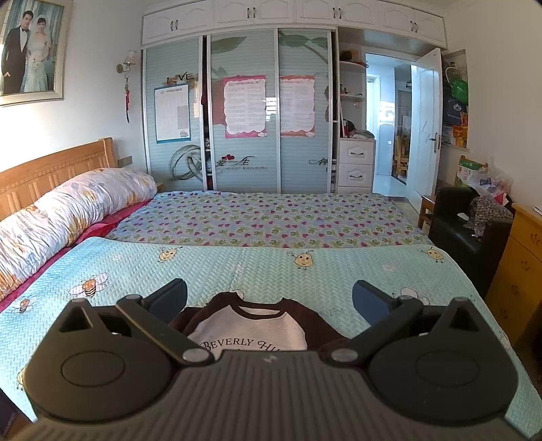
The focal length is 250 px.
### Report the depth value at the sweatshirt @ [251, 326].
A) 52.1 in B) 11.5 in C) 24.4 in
C

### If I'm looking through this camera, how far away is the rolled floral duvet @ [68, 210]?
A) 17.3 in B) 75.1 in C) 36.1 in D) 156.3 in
C

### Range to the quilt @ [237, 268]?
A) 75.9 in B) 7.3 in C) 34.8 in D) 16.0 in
C

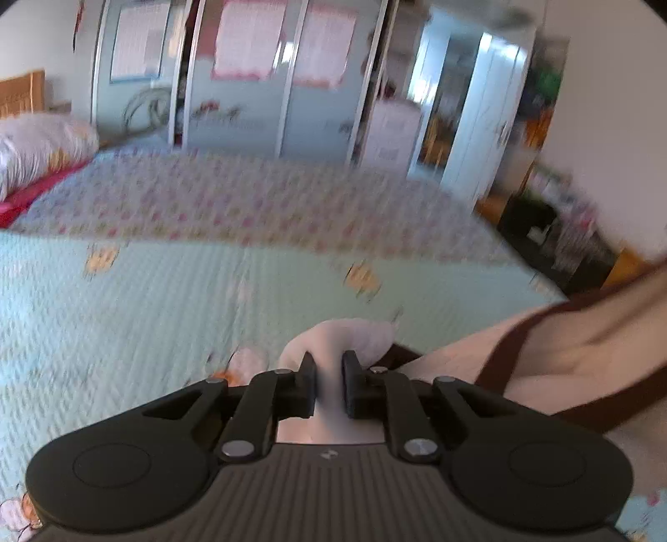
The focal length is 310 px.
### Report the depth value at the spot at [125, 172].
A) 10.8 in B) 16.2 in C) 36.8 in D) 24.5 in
C

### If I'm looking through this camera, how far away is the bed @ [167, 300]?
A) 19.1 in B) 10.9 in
A

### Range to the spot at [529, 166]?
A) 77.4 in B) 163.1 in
A

